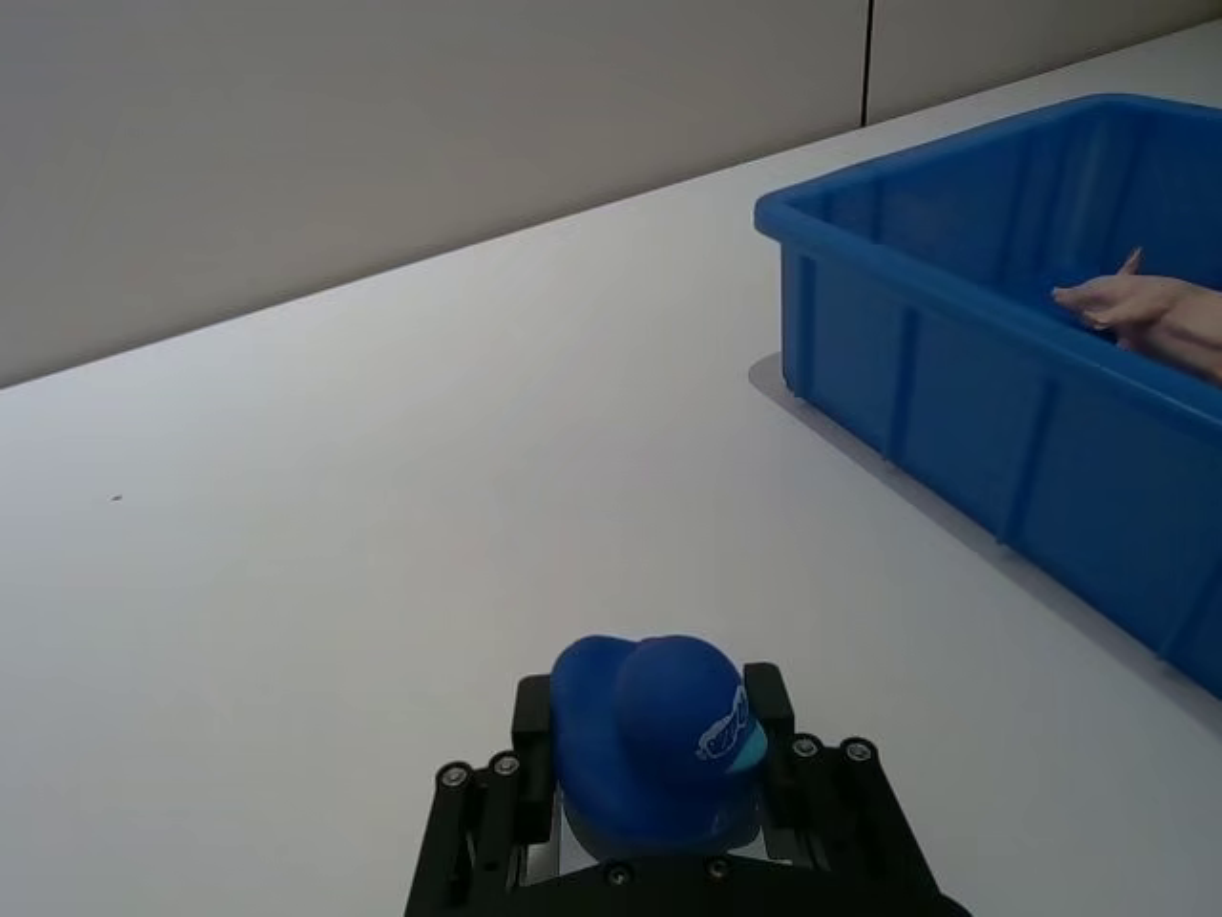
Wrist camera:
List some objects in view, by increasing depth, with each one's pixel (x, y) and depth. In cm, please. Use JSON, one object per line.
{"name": "blue plastic bin", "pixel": [919, 312], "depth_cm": 20.9}
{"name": "pink toy pig", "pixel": [1175, 321], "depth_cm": 24.7}

